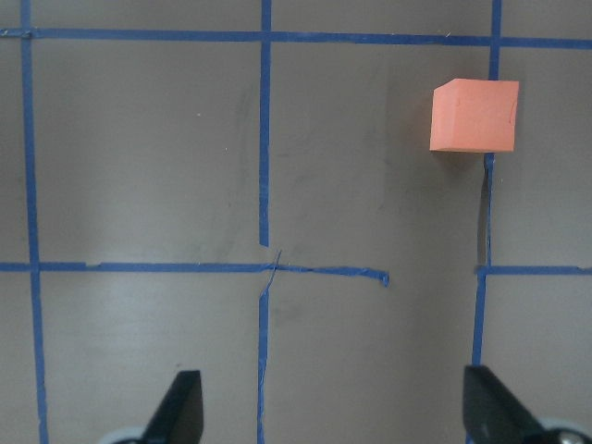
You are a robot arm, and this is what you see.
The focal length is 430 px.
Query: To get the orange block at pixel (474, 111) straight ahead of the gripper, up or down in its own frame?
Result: up
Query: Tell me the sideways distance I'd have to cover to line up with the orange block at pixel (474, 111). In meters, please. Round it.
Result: right by 0.15 m
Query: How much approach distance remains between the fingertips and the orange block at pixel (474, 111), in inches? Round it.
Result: about 10 in
